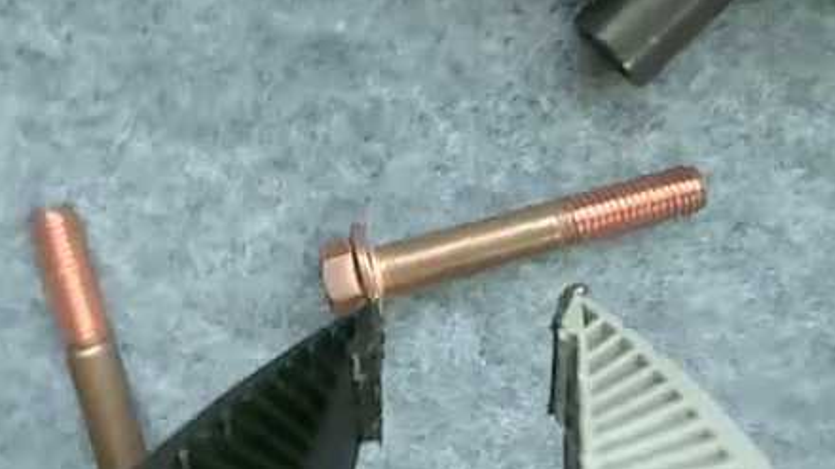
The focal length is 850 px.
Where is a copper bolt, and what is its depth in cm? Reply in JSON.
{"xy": [361, 272], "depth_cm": 16.3}
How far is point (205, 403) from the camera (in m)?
0.179
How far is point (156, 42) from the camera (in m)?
0.163
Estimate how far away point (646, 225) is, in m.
0.172
